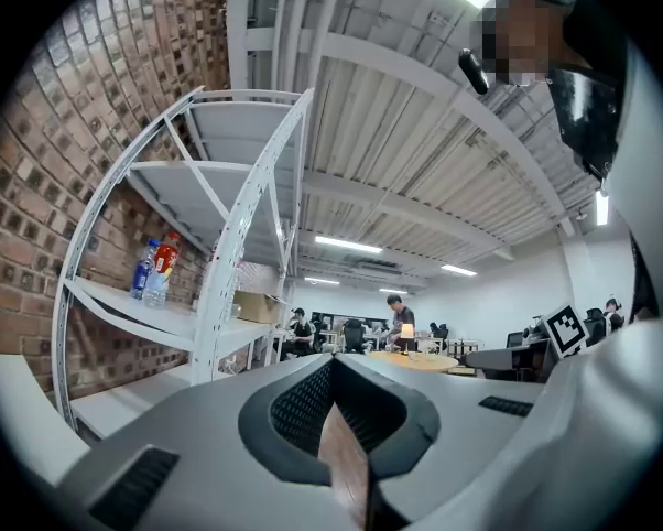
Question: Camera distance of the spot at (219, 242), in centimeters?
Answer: 27.3

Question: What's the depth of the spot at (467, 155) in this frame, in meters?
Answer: 1.413

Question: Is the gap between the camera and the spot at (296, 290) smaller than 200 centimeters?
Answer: no

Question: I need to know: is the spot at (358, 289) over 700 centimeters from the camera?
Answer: no

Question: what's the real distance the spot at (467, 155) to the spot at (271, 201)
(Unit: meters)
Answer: 2.318

